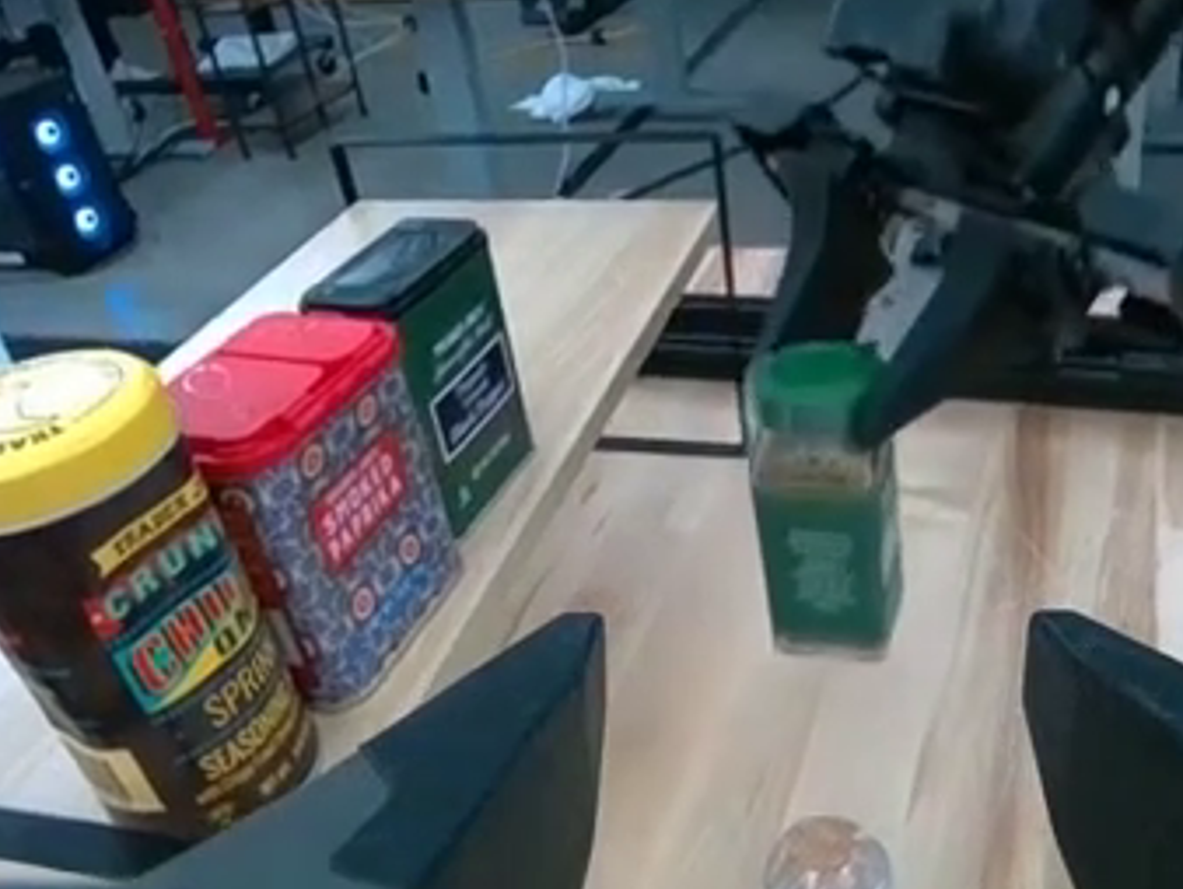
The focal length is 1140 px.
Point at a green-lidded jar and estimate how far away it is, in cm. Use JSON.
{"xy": [827, 495], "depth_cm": 36.1}
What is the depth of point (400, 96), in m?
4.034
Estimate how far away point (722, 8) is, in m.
4.712
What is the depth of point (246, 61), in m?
3.973
